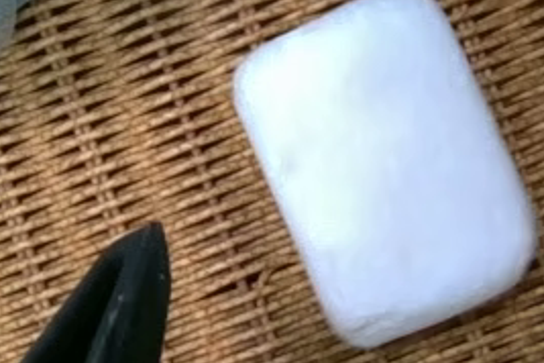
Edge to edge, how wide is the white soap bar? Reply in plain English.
Close to 2.2 in.
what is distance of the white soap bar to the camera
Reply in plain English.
6.2 in, roughly.
